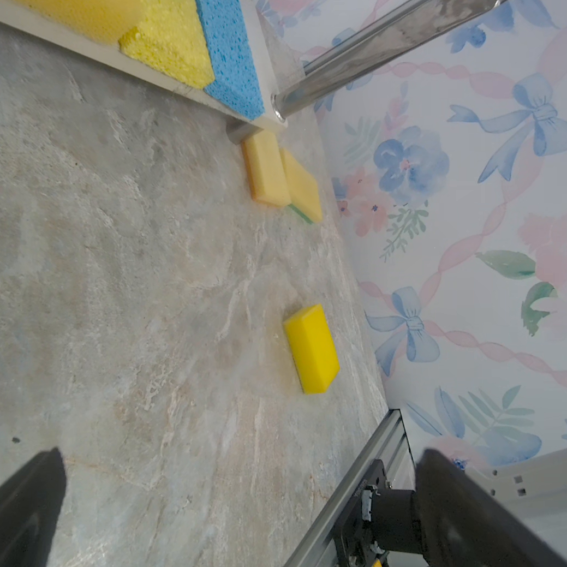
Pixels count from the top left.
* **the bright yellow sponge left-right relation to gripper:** right
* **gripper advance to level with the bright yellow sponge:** 27.6 cm
